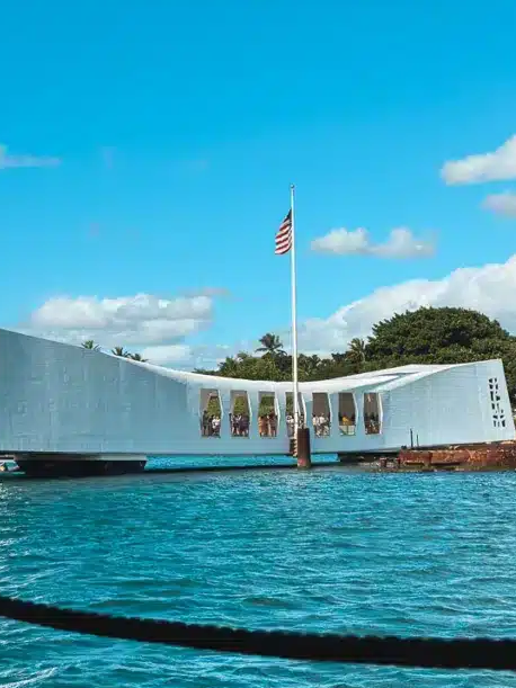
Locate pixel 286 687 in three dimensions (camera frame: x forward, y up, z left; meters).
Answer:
(5.92, -2.05, -0.17)

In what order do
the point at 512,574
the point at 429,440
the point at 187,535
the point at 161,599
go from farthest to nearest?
the point at 429,440 > the point at 187,535 > the point at 512,574 > the point at 161,599

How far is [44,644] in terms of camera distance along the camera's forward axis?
7112mm

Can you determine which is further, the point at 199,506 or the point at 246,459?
the point at 246,459

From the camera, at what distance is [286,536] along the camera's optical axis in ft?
51.1

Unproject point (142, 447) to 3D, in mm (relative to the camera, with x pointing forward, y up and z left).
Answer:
(37804, -3964, 4414)

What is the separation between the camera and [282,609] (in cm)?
862

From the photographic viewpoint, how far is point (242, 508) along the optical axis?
22.0 meters

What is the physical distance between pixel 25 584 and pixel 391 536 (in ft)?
22.5

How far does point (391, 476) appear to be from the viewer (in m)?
35.5

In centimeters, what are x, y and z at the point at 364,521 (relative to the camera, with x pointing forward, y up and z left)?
(1832, -327, -195)

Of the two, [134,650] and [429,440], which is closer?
[134,650]

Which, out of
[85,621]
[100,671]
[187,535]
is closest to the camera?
[85,621]

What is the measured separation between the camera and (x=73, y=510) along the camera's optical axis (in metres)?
20.8

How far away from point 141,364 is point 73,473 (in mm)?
5017

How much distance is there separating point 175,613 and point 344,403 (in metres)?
44.0

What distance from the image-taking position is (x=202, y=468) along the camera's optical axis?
4207 cm

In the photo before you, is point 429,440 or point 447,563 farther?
point 429,440

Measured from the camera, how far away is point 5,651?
6.89 m

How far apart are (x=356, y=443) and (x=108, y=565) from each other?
34251mm

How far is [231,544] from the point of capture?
47.9 ft

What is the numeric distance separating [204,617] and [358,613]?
130 cm

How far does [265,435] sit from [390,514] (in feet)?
81.3
